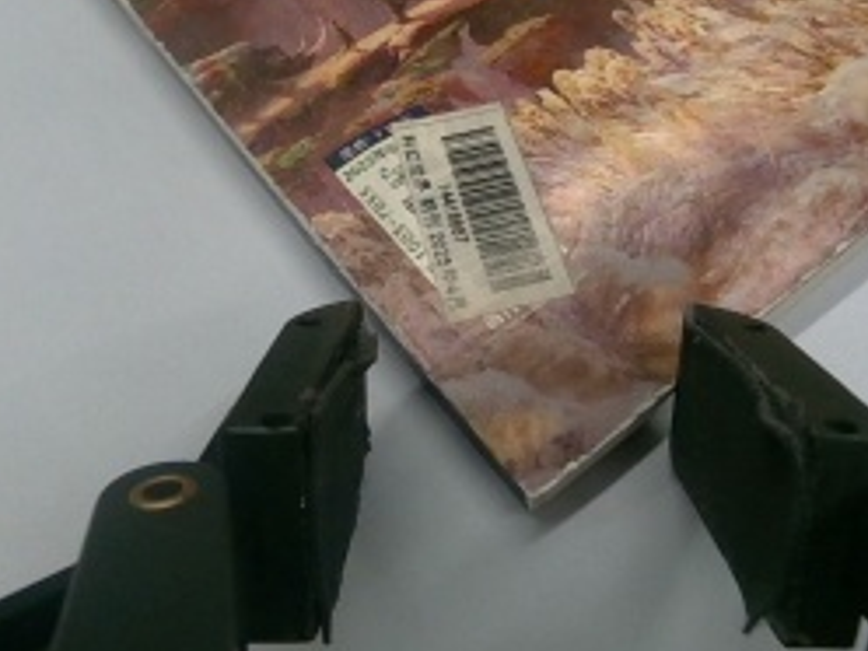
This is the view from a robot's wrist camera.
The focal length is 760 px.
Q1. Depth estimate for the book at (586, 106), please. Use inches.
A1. About 5.1 inches.

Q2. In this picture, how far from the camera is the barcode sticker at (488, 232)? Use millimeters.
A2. About 119 millimeters.

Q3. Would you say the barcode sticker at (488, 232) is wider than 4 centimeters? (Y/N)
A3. N.

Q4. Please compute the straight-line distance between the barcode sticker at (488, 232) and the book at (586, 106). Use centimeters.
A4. About 3.1 centimeters.

